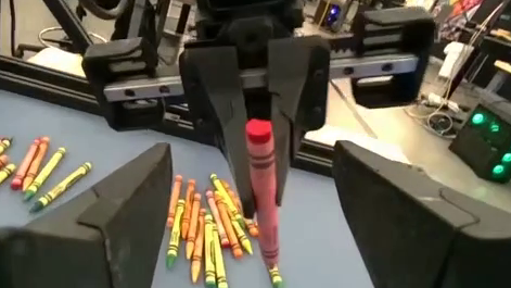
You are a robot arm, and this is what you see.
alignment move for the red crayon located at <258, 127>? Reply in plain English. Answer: The end effector points straight at the red crayon located at <258, 127> after shifting 0.1 inches to the right and 0.3 inches up.
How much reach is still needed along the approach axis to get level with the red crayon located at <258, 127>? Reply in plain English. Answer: The fingertips would come level with the red crayon located at <258, 127> after a forward move of 0.4 inches.
